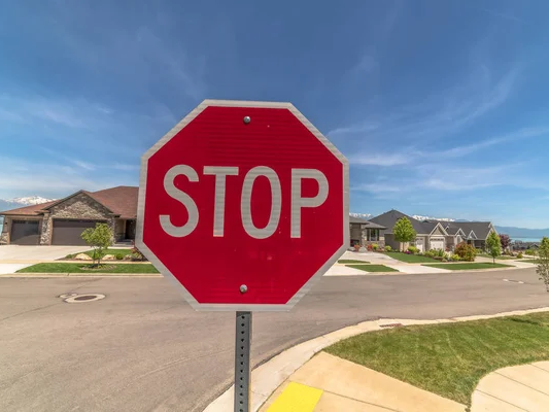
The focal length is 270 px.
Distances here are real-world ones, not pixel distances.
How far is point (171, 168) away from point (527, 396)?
19.8 feet

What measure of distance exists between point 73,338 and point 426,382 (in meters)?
7.10

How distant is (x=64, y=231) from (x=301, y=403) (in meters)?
30.4

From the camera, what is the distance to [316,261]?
1.35 m

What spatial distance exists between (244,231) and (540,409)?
5.40m

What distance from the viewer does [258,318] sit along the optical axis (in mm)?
7950

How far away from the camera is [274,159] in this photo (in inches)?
55.3

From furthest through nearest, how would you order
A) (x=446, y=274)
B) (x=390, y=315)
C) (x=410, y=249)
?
(x=410, y=249) > (x=446, y=274) > (x=390, y=315)

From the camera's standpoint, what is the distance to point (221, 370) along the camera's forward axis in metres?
4.86

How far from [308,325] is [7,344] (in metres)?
6.66

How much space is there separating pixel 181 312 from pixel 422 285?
40.3ft

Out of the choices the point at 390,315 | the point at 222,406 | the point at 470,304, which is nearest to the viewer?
the point at 222,406

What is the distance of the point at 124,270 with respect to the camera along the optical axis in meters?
15.7

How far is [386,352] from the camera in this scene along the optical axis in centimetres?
544

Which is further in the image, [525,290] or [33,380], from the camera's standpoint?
[525,290]

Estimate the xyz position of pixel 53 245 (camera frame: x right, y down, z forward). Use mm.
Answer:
(-20744, 3700, 25825)

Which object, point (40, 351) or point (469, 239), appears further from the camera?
point (469, 239)

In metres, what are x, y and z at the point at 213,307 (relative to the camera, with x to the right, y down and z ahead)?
(-0.30, 0.50, 1.33)

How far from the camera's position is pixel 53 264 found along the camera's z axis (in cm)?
1598

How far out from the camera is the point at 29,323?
6.95 m

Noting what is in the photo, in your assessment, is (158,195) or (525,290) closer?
(158,195)

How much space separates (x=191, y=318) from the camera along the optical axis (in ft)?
25.0

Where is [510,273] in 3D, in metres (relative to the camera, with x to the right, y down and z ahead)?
(18.39, 5.24, 20.78)
